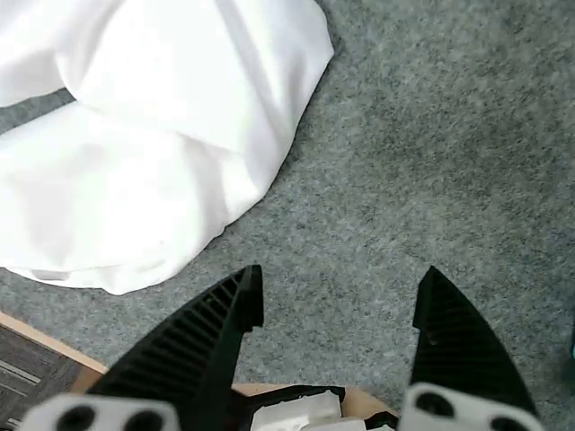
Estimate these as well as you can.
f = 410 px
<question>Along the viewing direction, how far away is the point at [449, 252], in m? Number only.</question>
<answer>0.219</answer>
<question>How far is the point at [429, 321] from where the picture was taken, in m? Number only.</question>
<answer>0.102</answer>
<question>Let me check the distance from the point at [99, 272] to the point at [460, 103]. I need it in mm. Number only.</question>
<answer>193</answer>
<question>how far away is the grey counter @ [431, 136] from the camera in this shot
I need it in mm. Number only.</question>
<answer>186</answer>
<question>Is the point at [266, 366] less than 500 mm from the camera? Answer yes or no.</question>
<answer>Yes</answer>
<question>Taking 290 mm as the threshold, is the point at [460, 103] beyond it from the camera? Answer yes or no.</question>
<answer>No</answer>
